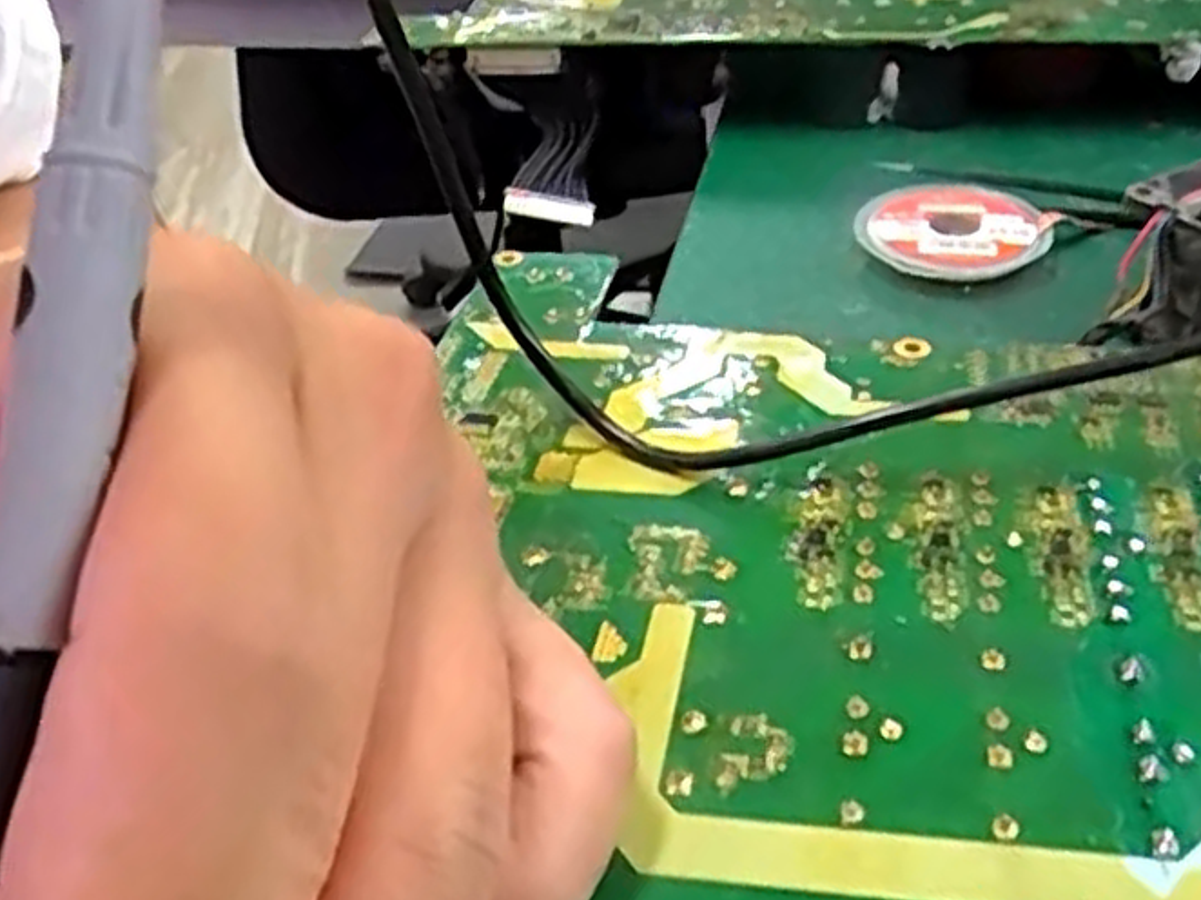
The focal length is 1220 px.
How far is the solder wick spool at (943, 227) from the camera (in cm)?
35.2
